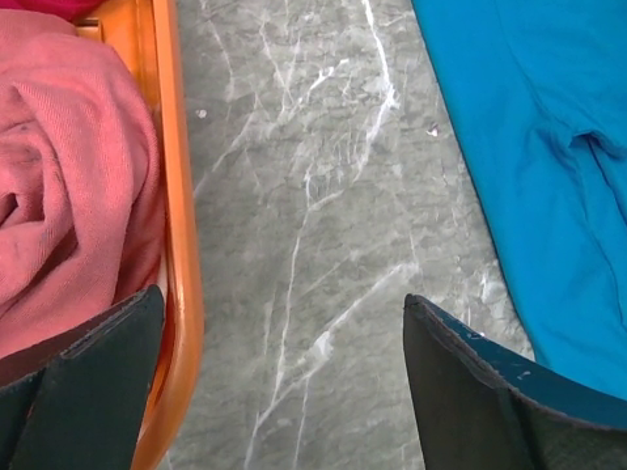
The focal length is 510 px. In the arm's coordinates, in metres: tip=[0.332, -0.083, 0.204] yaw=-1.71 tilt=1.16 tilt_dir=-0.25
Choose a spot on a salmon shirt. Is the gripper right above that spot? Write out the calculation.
Salmon shirt: at (1, 187)
Where the gripper would land: (220, 344)
Gap right in the picture ≈ -0.082 m
Gap up in the picture ≈ 0.032 m
Picture right, in the arm's axes = (cos(yaw), sin(yaw)) = (cos(-1.71), sin(-1.71)) = (-0.139, -0.990)
Picture up, in the arm's axes = (-sin(yaw), cos(yaw)) = (0.990, -0.139)
Move = gap right × picture right + gap up × picture up = -0.082 × (-0.139, -0.990) + 0.032 × (0.990, -0.139) = (0.043, 0.077) m
Target = tip + move = (0.332, -0.083) + (0.043, 0.077) = (0.375, -0.006) m
Length of the move = √(0.043² + 0.077²) = 0.088 m
Lined up (within 0.02 m)? 0.088 ≥ 0.02, so no
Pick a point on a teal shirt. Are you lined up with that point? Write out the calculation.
Teal shirt: at (566, 122)
Where the gripper would land: (220, 344)
Gap right in the picture ≈ 0.271 m
Gap up in the picture ≈ 0.186 m
Picture right, in the arm's axes = (cos(yaw), sin(yaw)) = (cos(-1.71), sin(-1.71)) = (-0.139, -0.990)
Picture up, in the arm's axes = (-sin(yaw), cos(yaw)) = (0.990, -0.139)
Move = gap right × picture right + gap up × picture up = 0.271 × (-0.139, -0.990) + 0.186 × (0.990, -0.139) = (0.146, -0.294) m
Target = tip + move = (0.332, -0.083) + (0.146, -0.294) = (0.478, -0.377) m
Length of the move = √(0.146² + (-0.294)²) = 0.328 m
Lined up (within 0.02 m)? 0.328 ≥ 0.02, so no
